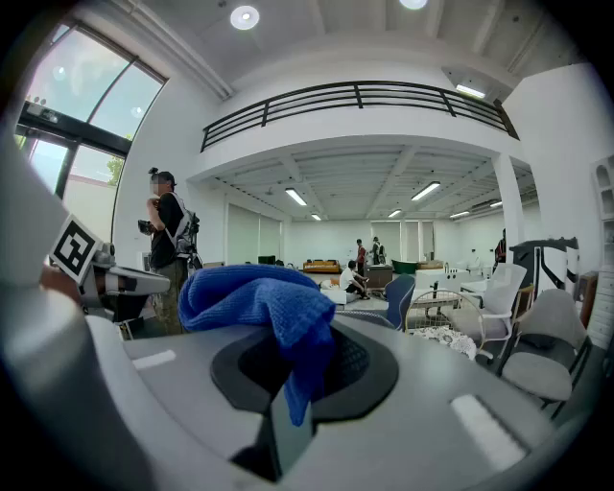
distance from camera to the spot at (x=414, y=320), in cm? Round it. 145 cm
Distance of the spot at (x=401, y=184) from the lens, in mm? 3117 mm
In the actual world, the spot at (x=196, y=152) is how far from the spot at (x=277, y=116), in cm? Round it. 186 cm
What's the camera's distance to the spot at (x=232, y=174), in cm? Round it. 273 cm
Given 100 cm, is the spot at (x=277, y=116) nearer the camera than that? No
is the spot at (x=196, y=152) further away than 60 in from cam Yes
